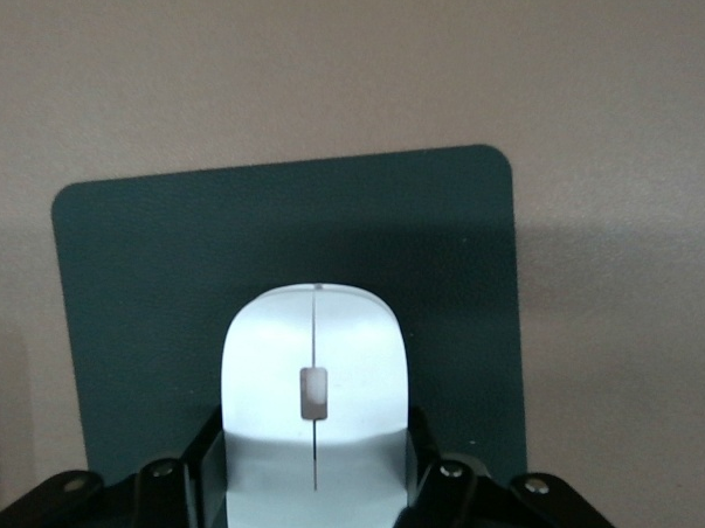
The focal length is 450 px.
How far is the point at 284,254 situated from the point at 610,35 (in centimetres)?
13.8

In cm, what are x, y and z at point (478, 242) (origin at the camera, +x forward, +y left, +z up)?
(16.3, -4.5, 0.8)

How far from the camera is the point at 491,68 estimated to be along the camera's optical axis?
160 millimetres

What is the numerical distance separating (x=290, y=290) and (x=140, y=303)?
58 millimetres

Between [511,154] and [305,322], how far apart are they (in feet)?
0.306

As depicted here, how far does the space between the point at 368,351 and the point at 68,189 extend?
12.0cm

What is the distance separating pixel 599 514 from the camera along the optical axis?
0.096 metres

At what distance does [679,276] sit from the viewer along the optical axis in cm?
16.6

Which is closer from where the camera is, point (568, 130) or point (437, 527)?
point (437, 527)

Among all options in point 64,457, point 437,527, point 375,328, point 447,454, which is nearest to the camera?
point 437,527

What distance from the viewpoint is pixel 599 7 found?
0.159 meters

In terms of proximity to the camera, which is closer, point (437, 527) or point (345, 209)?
point (437, 527)

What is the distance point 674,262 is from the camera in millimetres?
165

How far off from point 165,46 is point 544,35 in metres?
0.132

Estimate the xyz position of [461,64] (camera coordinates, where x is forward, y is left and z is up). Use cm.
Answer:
(15.9, -3.8, 7.0)

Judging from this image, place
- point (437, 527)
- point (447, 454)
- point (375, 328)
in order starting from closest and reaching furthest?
point (437, 527), point (447, 454), point (375, 328)

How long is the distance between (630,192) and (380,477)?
13.3 cm

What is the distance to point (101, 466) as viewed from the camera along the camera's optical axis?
0.167m

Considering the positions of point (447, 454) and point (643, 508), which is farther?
point (643, 508)

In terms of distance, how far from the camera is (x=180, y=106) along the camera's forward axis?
159 mm

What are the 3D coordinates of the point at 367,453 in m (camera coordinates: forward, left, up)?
(0.145, -0.005, -0.061)

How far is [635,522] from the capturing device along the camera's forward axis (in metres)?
0.171

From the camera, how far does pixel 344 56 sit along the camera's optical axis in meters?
0.159
